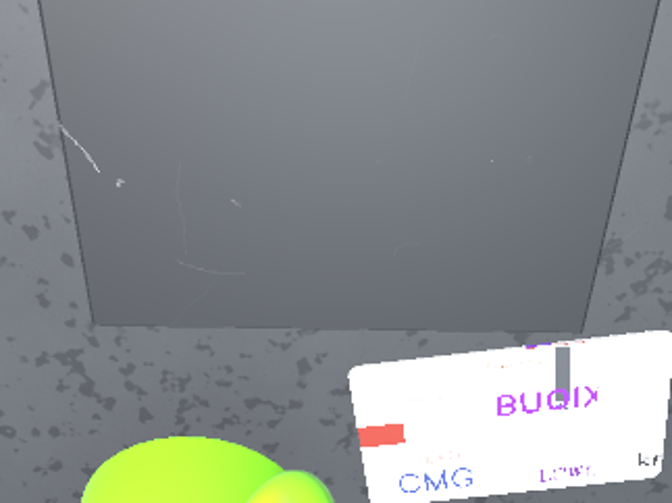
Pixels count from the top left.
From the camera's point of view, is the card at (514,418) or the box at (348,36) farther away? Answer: card
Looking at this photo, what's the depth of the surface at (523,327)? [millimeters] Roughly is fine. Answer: 162
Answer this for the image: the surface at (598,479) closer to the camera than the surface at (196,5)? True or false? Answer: false
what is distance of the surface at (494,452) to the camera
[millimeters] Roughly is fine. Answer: 227
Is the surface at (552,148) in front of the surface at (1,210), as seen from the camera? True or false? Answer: true
